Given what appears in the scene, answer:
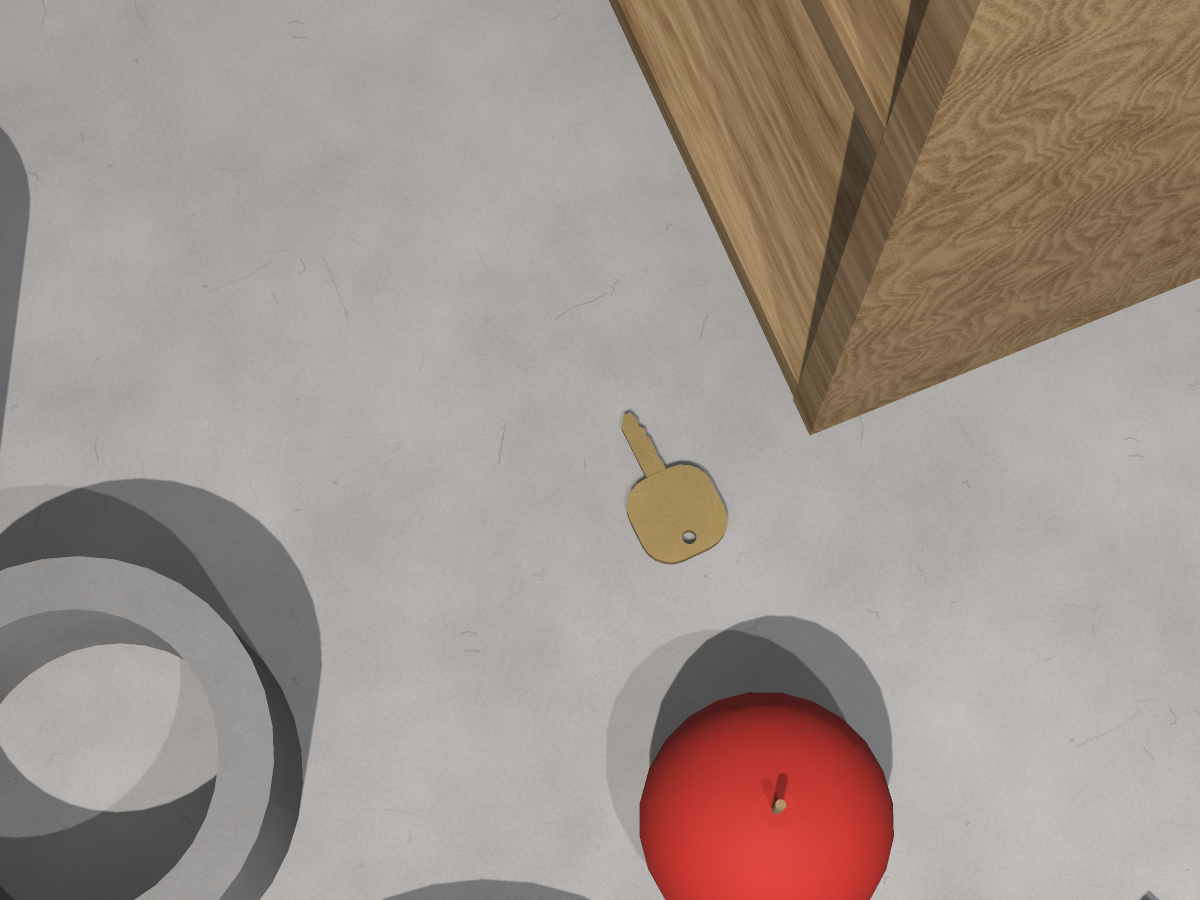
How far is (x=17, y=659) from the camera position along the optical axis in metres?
0.497

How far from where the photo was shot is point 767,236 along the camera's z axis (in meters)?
0.537

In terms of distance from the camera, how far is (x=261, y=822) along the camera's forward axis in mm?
455

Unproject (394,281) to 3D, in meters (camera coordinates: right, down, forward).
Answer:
(-0.059, -0.049, 0.545)

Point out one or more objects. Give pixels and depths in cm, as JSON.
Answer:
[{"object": "key", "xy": [671, 503], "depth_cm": 52.4}]

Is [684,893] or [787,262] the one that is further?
[787,262]

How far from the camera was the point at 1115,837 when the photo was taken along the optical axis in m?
0.502

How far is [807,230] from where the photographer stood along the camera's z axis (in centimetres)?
53.8

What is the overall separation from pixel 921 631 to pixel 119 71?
0.287 meters

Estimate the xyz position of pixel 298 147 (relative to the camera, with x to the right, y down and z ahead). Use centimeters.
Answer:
(-8.9, -8.9, 55.7)

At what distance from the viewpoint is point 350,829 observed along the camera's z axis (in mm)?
502

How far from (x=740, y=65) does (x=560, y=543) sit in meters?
0.150

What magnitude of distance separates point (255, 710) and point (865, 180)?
0.749 feet

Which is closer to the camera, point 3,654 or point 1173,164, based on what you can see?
point 1173,164

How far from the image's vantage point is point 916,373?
515mm

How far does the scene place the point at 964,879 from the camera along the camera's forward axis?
0.499 meters

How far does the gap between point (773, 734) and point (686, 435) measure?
0.108 metres
